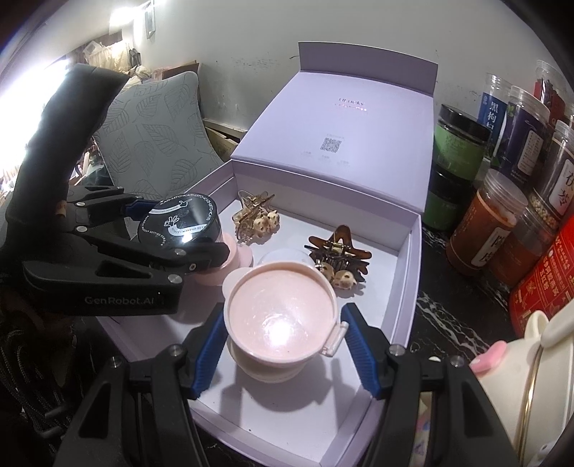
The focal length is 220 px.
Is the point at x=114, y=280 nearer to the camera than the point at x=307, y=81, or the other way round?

point at x=114, y=280

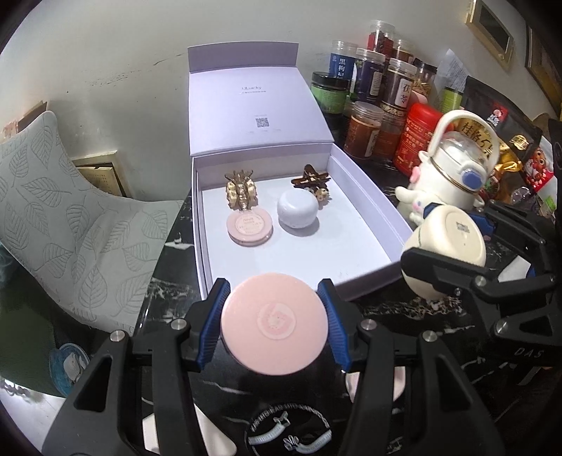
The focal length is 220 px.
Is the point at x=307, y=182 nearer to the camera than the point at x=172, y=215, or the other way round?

point at x=307, y=182

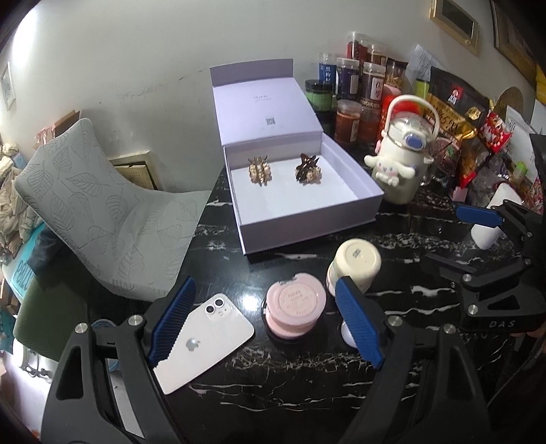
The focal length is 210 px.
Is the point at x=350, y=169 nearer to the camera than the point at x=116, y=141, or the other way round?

point at x=350, y=169

